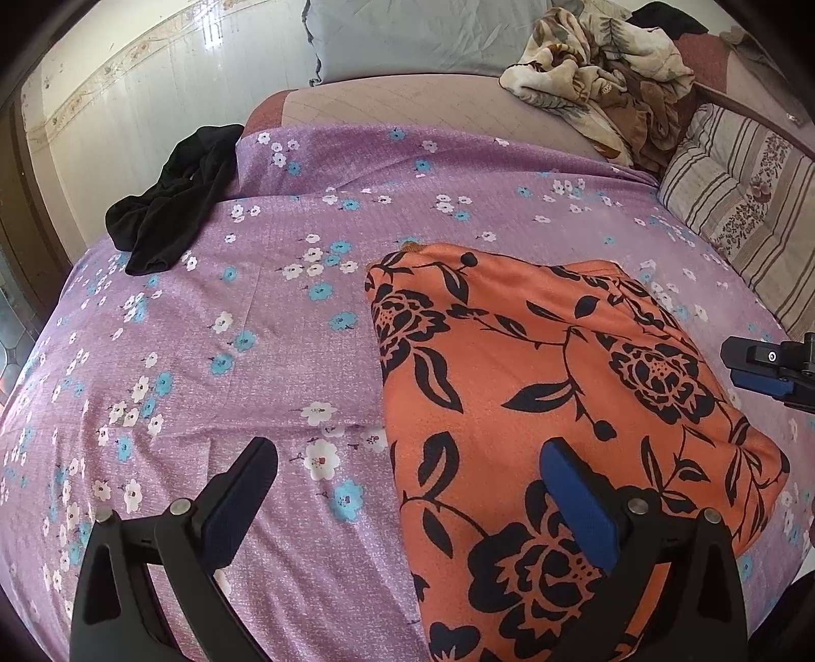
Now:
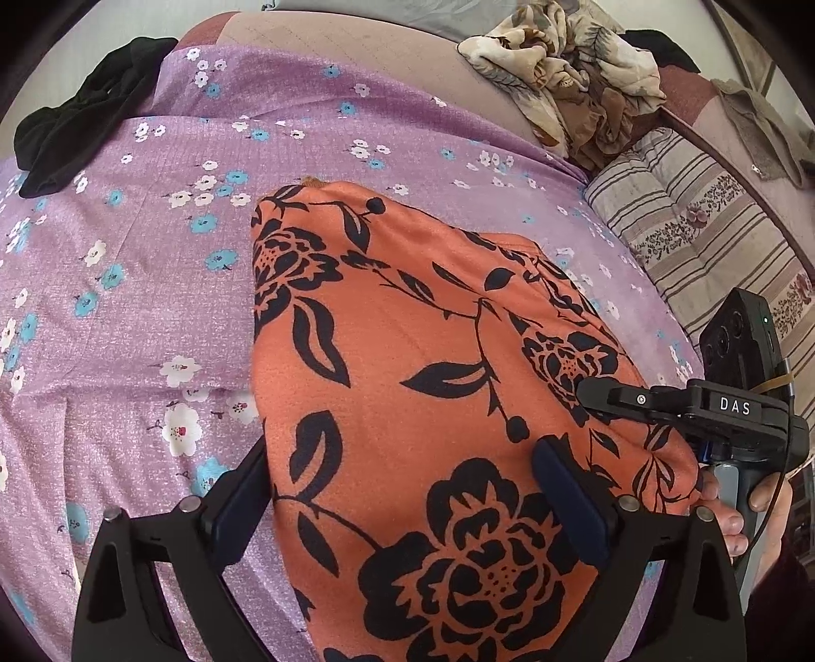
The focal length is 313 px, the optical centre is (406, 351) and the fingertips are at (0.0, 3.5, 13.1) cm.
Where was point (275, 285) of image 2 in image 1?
[396, 339]
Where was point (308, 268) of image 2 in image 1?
[421, 323]
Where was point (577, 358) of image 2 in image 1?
[666, 361]
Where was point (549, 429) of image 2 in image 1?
[632, 429]
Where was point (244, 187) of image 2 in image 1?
[349, 255]
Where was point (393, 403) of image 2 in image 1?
[497, 422]
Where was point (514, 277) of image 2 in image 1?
[599, 303]
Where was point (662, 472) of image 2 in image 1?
[752, 461]
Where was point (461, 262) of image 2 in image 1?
[551, 297]
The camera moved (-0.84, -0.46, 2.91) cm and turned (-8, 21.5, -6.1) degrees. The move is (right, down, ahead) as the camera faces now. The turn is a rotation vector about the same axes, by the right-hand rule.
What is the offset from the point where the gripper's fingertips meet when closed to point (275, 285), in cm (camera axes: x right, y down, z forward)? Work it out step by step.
Match in image 1: (396, 339)
Lens distortion: small
Without the rotation = (396, 339) rotated by (8, -21.5, 6.1) degrees = (274, 283)
Parallax in y = 283 - 285 = -2 px, too small to triangulate
Estimated depth ≈ 11.7 cm
Right of the camera ≈ -5.3 cm
Down from the camera ≈ -2.6 cm
From the fingertips = (right, down, depth) - fingertips = (-5.3, -2.6, 11.7) - (0.0, 3.5, 13.1) = (-5.3, -6.1, -1.4) cm
If I closed now, would that point be between the fingertips? no
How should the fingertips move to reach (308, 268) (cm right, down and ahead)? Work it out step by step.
Match in image 1: (421, 323)
Lens distortion: small
Without the rotation = (421, 323) rotated by (8, -21.5, 6.1) degrees = (304, 270)
Parallax in x = 304 - 308 = -4 px, too small to triangulate
Estimated depth ≈ 12.1 cm
Right of the camera ≈ -4.0 cm
Down from the camera ≈ -3.4 cm
From the fingertips = (right, down, depth) - fingertips = (-4.0, -3.4, 12.1) - (0.0, 3.5, 13.1) = (-4.0, -6.9, -1.0) cm
If I closed now, would that point be between the fingertips? no
